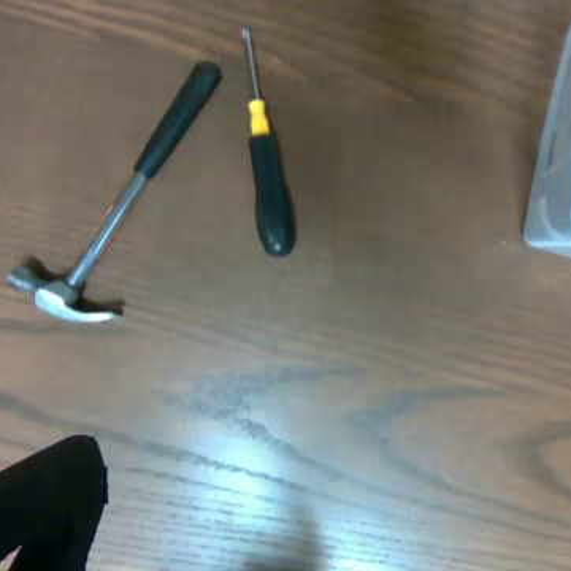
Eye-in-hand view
Input: In the wrist cam view, is the black handle @ (x=203, y=78) up or down from where the gripper points, and by how much (cm)? Roughly is fine. Reply in plain English.
Output: 5 centimetres up.
Input: Along the approach direction, how far is the black handle @ (x=203, y=78) past the fingertips (cm)? Roughly is fine. Reply in plain English.
Output: Roughly 28 centimetres.
Input: I need the approach-axis distance from the fingertips to the shiny metal shaft @ (x=129, y=195). I need it in cm. Roughly is fine. Reply in plain English.
Output: Something like 25 centimetres.
Input: how far left-right is the hammer @ (x=56, y=287) relative to the hand
I need it in cm. Roughly is fine. Reply in plain English.
Output: Maybe 18 centimetres left.
Input: Can you tell me the distance from the gripper's fingers to the screwdriver @ (x=275, y=206) (cm)? Roughly is fine. Reply in plain English.
Output: The gap is 25 centimetres.
